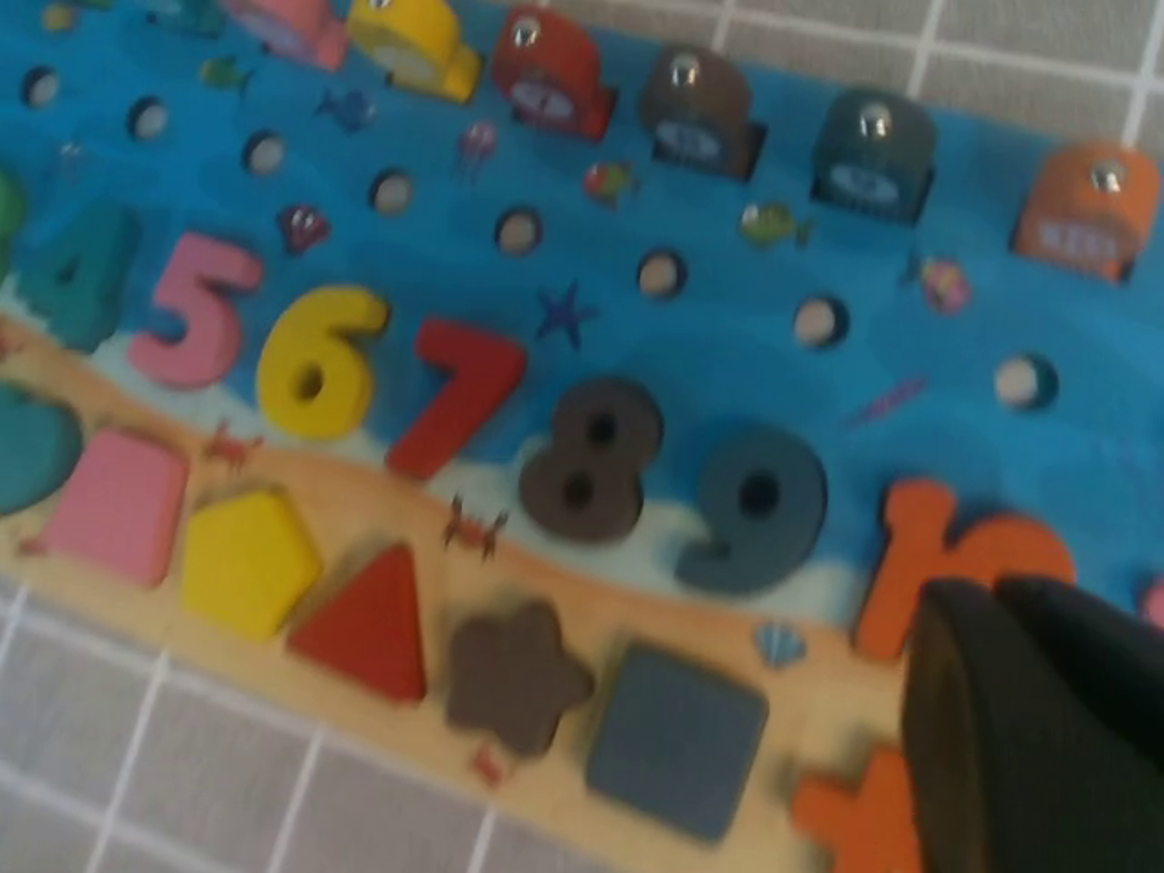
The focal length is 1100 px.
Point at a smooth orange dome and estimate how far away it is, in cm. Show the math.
Location: (1086, 208)
Edge pixels: (1033, 188), (1151, 224)
Span in pixels = sqrt((1151 - 1033)^2 + (224 - 188)^2) = 123 px
True span: about 2.3 cm
Depth = focal length * true span / span in pixels = 1100 * 2.3 / 123 = 20.6 cm
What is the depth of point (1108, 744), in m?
0.080
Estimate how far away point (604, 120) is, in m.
0.271
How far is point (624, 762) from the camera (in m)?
0.253
